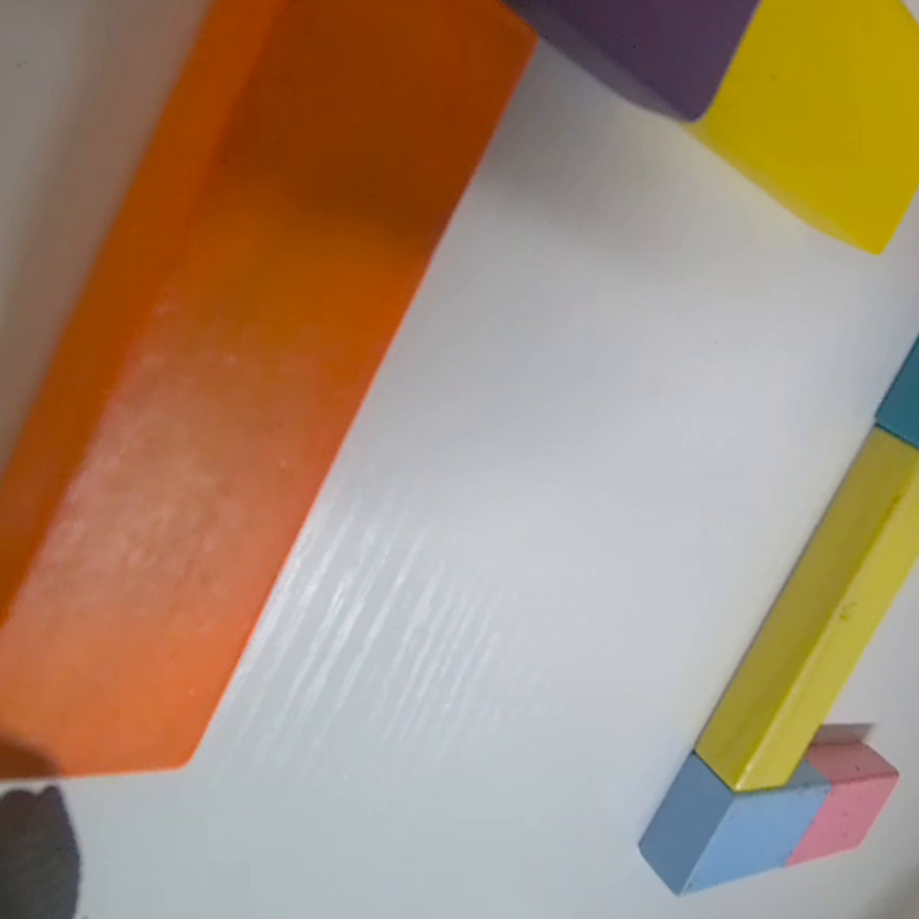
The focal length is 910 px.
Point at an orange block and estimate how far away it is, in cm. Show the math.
Position in the image: (352, 73)
Edges: (80, 300), (350, 422)
Apparent span = sqrt((350 - 80)^2 + (422 - 300)^2) = 296 px
Actual span ≈ 3.0 cm
Distance from the camera = focal length * actual span / apparent span = 910 * 3.0 / 296 = 9.2 cm
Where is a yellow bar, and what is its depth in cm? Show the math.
Position in the image: (892, 495)
Edges: (728, 785), (918, 451)
Apparent span = sqrt((918 - 728)^2 + (785 - 451)^2) = 384 px
Actual span ≈ 8.8 cm
Distance from the camera = focal length * actual span / apparent span = 910 * 8.8 / 384 = 20.9 cm
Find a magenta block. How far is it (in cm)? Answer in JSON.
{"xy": [865, 777], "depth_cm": 27.9}
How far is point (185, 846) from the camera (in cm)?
13.1
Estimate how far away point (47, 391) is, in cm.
9.1
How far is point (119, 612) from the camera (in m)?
0.093
